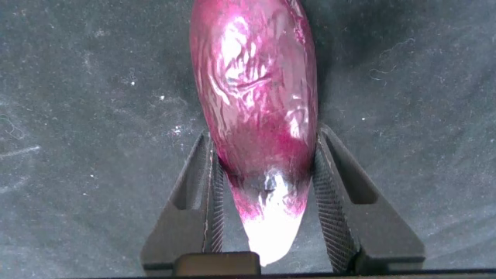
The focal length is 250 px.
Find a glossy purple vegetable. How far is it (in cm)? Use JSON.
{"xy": [256, 85], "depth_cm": 7.8}
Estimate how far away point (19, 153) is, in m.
0.124
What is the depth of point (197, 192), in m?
0.089
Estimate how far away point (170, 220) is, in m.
0.077
